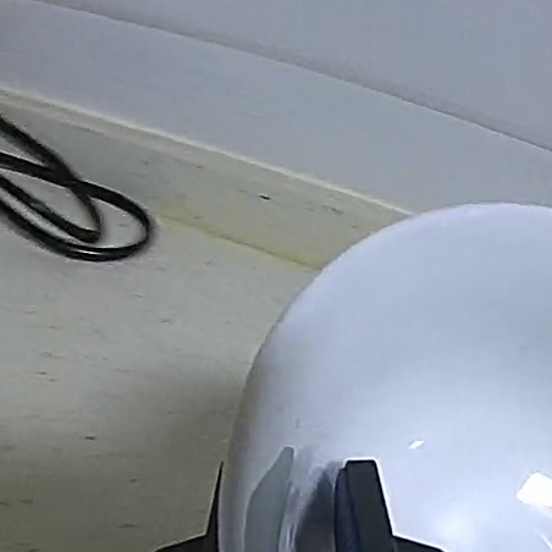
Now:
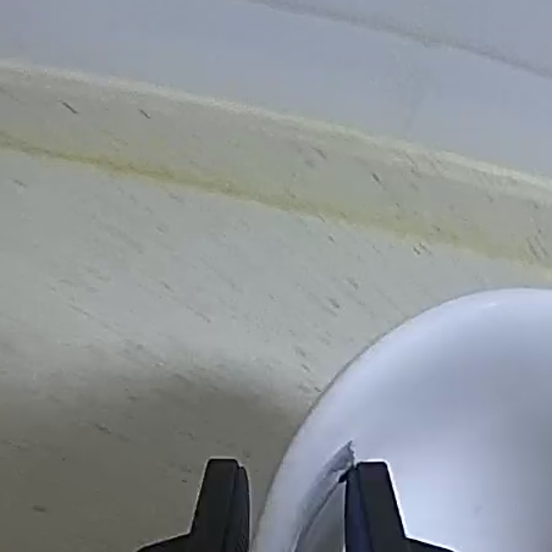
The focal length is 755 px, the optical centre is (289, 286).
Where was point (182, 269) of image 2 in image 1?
hidden
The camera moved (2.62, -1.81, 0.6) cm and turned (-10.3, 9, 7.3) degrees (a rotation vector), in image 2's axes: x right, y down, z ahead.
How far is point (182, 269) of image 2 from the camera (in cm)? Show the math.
Same point in image 1: hidden, so can't triangulate
Depth ~ 32.4 cm
